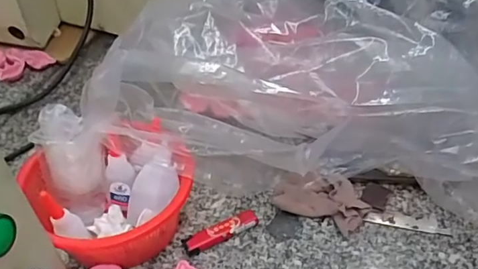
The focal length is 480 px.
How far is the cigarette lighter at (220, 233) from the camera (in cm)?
47.2
